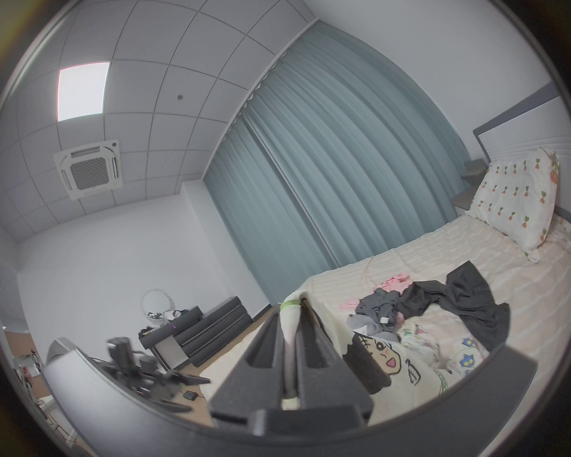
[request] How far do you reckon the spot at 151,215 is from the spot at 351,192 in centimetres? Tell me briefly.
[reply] Roughly 331 cm.
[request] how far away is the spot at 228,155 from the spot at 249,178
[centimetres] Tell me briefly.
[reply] 64 cm or so.
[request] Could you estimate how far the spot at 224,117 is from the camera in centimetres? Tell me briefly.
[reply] Roughly 191 cm from the viewpoint.
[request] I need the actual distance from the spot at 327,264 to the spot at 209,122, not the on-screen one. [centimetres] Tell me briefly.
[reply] Approximately 256 cm.
